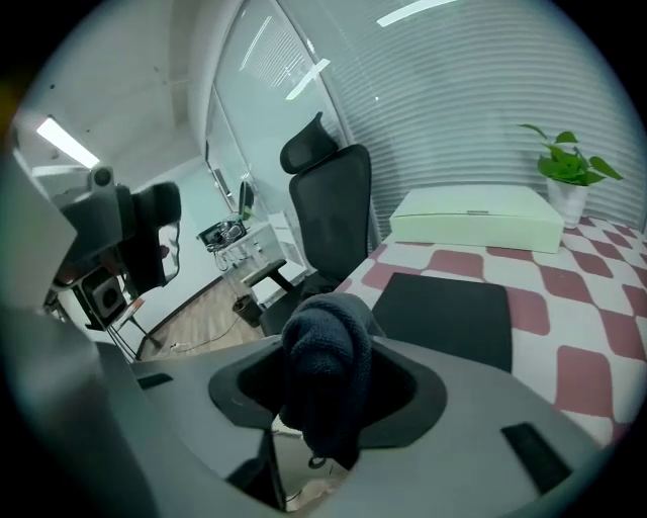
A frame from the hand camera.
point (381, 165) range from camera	51 cm.
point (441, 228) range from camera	23 cm.
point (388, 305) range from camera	17 cm.
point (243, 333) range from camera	137 cm.
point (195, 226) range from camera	253 cm.
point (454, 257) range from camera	20 cm.
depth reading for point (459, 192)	27 cm.
